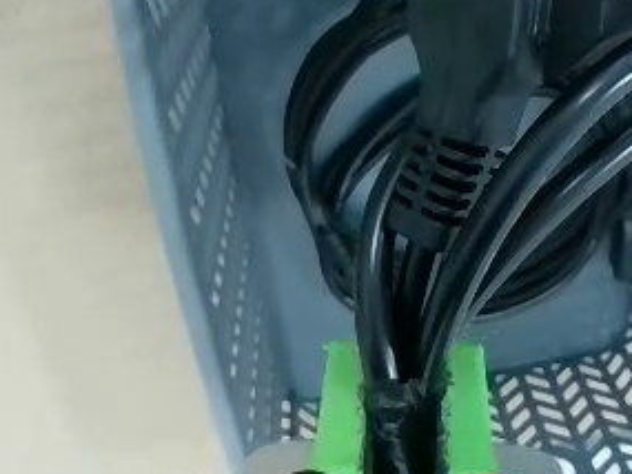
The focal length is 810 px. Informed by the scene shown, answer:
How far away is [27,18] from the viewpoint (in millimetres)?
374

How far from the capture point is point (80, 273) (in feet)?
1.448

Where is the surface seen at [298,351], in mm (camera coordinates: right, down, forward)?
(-11, 62, 441)

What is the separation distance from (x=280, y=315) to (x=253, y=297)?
0.043 m

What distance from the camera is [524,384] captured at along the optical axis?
0.433 meters

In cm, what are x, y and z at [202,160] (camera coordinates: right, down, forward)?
(-4.5, -3.0, 31.9)

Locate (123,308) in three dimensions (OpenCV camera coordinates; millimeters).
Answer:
(-110, 41, 448)

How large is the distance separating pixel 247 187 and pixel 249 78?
5.6 cm

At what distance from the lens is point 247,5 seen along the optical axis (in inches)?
13.83

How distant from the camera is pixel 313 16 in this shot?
1.150 feet

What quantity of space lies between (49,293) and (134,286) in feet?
0.183

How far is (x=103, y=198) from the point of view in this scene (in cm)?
41.5

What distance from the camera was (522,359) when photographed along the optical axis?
440mm

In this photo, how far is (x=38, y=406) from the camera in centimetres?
49.9

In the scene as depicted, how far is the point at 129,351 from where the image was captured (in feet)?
1.516
